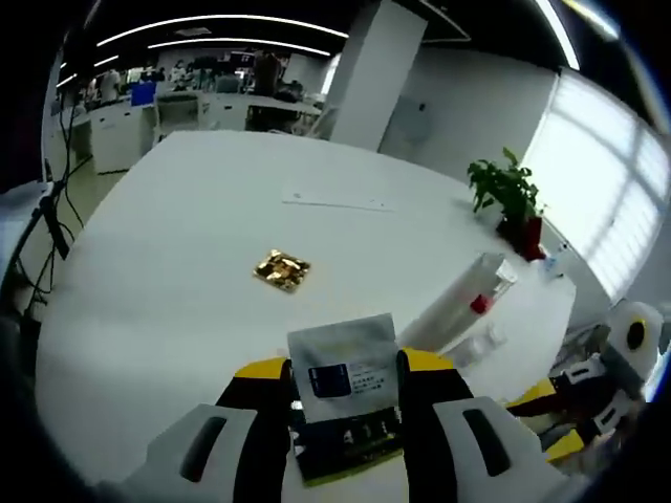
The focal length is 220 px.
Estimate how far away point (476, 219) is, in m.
0.828
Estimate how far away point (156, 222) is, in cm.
29.0
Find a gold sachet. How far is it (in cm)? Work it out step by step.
Position in the image: (279, 270)
Endpoints: (263, 261), (302, 280)
Size in pixels = sqrt((302 - 263)**2 + (280 - 261)**2) = 43 px
Real size ~ 6.4 cm
Distance = focal length * real size / size in pixels = 220 * 6.4 / 43 = 32.7 cm
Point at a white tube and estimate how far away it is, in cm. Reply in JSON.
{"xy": [461, 299], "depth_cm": 15.4}
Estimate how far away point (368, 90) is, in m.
2.191
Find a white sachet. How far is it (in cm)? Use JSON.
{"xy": [343, 362], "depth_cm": 9.5}
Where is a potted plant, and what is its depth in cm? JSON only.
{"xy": [506, 189], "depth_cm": 67.7}
